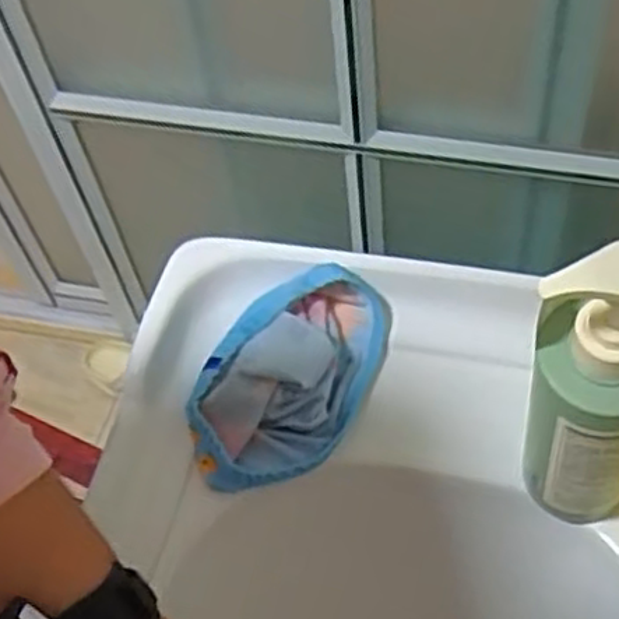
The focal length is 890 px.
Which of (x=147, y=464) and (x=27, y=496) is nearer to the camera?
(x=27, y=496)

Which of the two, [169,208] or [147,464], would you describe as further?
[169,208]

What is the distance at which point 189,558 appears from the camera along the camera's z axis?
0.60 m

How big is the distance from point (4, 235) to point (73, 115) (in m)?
0.40

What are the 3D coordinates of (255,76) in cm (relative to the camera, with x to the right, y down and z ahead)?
(-5.9, -26.1, 102.2)

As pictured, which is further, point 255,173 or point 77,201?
point 77,201

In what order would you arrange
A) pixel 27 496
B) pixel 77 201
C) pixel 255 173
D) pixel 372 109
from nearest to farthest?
pixel 27 496 → pixel 372 109 → pixel 255 173 → pixel 77 201

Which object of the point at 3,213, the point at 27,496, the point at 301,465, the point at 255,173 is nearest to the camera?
the point at 27,496

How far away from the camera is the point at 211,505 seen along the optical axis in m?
0.60

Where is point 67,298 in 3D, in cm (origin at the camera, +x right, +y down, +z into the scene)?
(-40.3, -1.6, 153.3)

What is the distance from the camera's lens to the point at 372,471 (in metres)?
0.57

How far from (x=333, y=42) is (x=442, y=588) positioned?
607 mm

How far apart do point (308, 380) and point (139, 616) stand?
18.9 cm

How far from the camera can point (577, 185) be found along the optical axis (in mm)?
980

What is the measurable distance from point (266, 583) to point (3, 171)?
91.0 cm

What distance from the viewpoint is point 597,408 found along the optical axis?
0.40m

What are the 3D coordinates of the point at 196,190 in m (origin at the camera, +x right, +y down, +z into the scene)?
(-0.142, -0.150, 1.157)

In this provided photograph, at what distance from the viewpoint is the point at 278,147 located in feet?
3.52

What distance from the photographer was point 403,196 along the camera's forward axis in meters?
1.07

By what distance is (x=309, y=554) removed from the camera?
59.3 cm

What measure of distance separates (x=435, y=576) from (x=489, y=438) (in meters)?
0.10

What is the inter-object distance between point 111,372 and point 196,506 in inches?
37.03

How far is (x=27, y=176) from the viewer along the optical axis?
4.331 feet
